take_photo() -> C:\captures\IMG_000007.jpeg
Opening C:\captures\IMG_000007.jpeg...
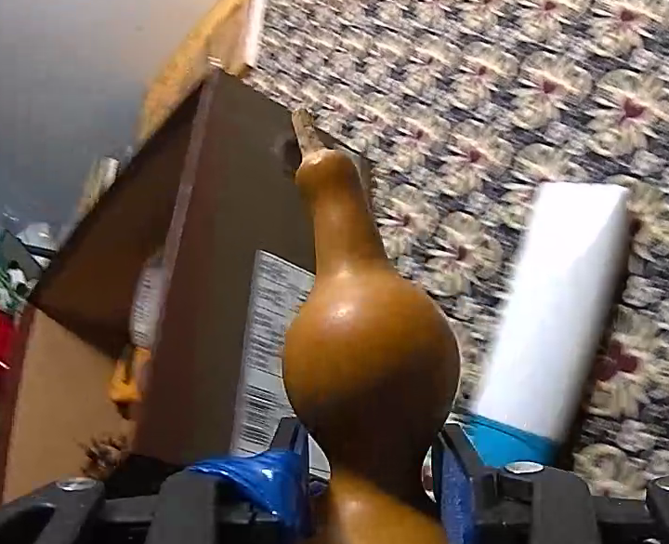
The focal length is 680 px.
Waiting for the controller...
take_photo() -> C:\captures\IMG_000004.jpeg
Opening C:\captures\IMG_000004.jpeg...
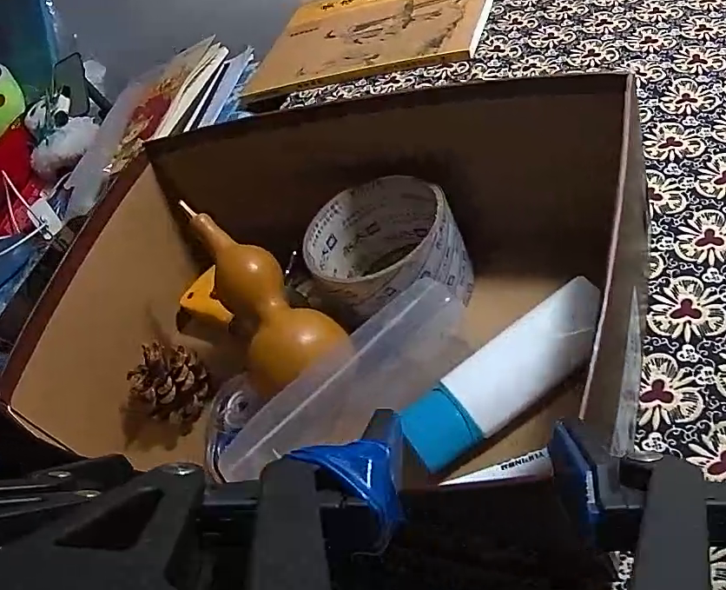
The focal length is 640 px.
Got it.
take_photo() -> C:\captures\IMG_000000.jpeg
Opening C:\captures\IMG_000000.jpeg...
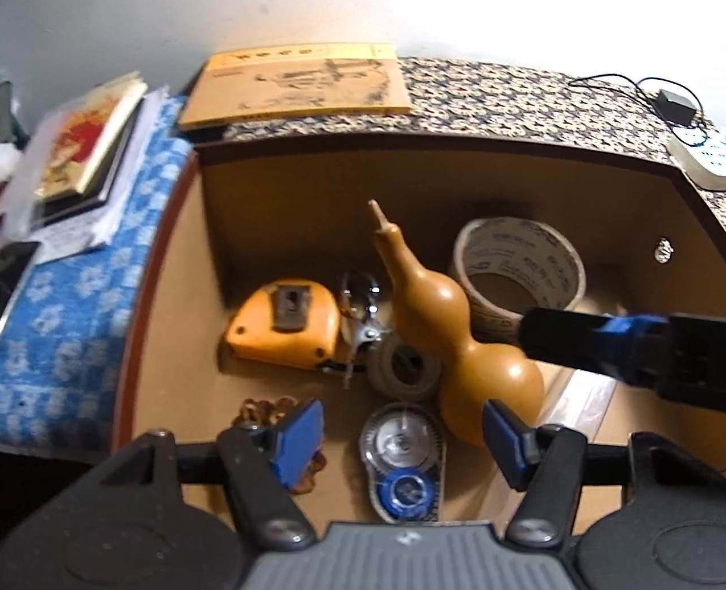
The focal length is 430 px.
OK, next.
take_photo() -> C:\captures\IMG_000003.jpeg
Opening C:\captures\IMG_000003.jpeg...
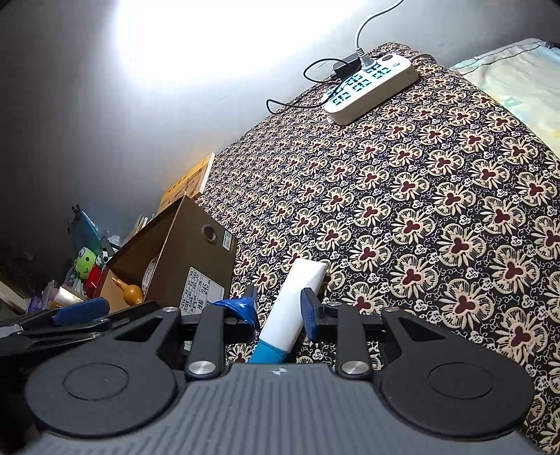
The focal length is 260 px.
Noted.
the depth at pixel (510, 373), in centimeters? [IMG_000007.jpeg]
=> 22.8 centimeters.
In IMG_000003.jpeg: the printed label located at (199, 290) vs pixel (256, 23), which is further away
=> Pixel (256, 23).
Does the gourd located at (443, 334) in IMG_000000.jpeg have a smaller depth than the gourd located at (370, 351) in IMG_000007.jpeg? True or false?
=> False.
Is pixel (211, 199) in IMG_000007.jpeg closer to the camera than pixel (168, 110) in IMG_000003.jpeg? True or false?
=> True.
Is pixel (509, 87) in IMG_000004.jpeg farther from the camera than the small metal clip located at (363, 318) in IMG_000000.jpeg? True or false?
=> True.
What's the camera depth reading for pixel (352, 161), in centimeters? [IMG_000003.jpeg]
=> 32.7 centimeters.
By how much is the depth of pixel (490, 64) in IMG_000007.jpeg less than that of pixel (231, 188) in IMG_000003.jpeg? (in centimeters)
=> 18.8 centimeters.
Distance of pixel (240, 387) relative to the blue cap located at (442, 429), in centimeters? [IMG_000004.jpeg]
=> 13.9 centimeters.
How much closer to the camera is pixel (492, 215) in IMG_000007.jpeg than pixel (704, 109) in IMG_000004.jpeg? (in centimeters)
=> 8.6 centimeters.
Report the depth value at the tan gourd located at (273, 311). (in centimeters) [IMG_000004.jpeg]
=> 34.6 centimeters.
